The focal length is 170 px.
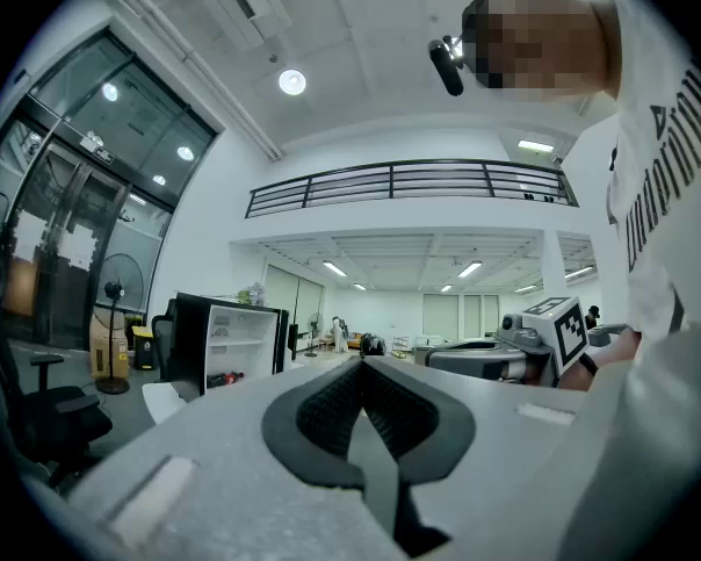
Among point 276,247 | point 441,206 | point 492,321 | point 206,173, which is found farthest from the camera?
point 492,321

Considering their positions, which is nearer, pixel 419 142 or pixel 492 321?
pixel 419 142

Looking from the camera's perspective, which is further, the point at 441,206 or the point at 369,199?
the point at 369,199

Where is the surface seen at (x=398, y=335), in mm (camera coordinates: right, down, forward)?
(1863, 2146, 6563)

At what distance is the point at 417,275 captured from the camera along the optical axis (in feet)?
16.055

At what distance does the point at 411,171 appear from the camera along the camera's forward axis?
2485 mm

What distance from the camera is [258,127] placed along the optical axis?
285.7cm

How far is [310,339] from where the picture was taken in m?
6.454

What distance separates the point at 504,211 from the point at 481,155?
1.489 m

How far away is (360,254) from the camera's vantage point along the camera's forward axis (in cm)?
396.9

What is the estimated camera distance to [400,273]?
4858mm

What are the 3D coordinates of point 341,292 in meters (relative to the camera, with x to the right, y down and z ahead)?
(-0.378, 0.505, 7.572)

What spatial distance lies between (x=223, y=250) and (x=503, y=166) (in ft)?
17.617

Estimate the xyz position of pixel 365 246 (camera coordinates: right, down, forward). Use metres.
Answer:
(0.297, -0.692, 3.536)

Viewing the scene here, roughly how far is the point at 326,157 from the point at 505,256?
4.414 meters

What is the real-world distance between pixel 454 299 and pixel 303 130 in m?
7.484

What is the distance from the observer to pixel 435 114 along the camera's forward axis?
2.394m

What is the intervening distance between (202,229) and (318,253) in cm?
249.2

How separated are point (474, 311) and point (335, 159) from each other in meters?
7.140

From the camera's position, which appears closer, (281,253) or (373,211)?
(373,211)

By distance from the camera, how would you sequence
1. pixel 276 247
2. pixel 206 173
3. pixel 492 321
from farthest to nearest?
pixel 492 321
pixel 276 247
pixel 206 173

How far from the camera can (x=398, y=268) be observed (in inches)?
178.12

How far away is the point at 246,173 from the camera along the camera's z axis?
3327 mm
